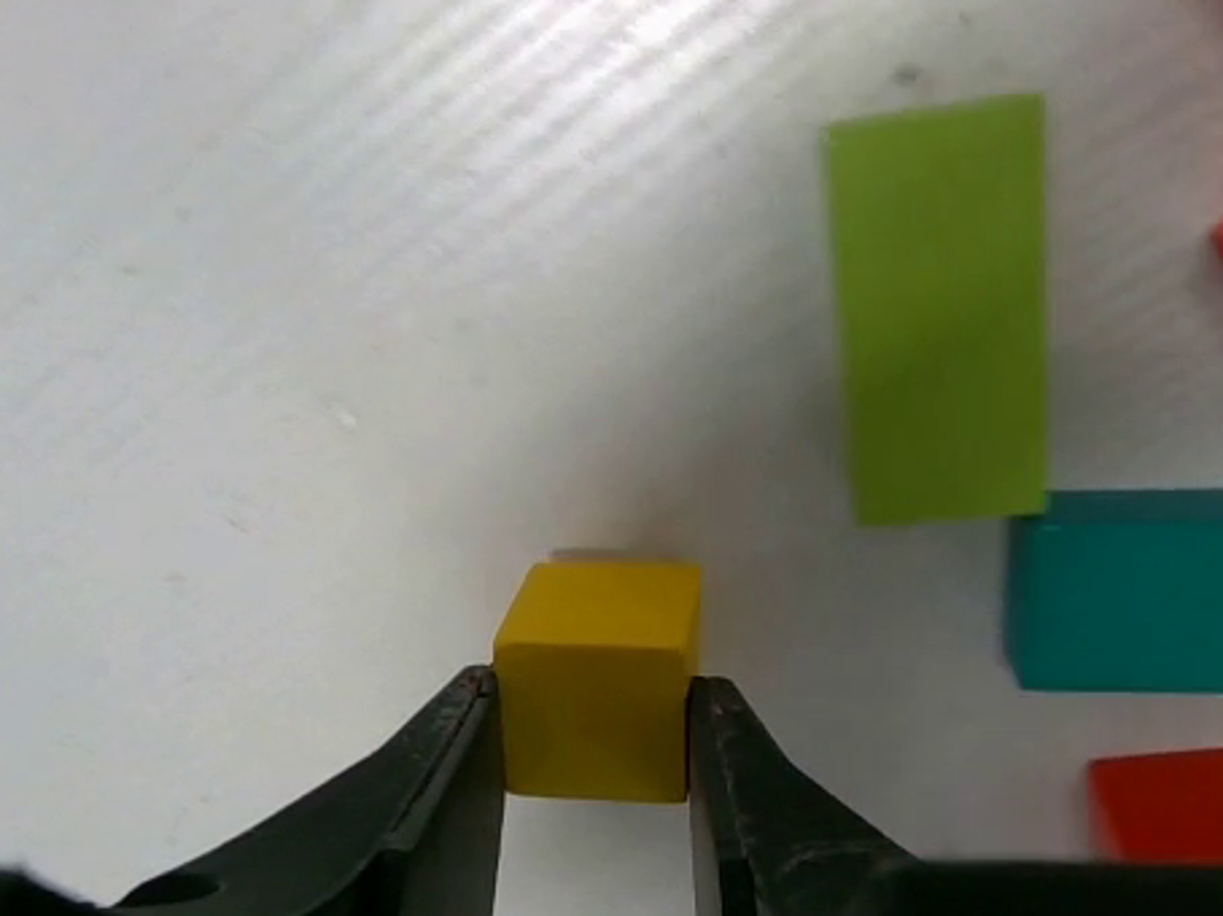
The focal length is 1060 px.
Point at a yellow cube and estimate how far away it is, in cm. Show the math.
Position in the image: (599, 637)
Opposite edges: (588, 799), (600, 562)
Size in pixels = sqrt((600 - 588)^2 + (799 - 562)^2) = 237 px
True size ≈ 3.3 cm
Distance from the camera = focal length * true size / size in pixels = 1060 * 3.3 / 237 = 14.8 cm
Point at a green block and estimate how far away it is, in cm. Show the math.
Position in the image: (936, 189)
Opposite edges: (936, 111), (936, 518)
Size in pixels = 518 - 111 = 407 px
True size ≈ 4.9 cm
Distance from the camera = focal length * true size / size in pixels = 1060 * 4.9 / 407 = 12.8 cm
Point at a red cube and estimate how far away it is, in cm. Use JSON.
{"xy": [1210, 804], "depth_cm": 14.9}
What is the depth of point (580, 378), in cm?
15.0
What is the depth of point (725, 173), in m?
0.14
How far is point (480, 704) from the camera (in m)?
0.13
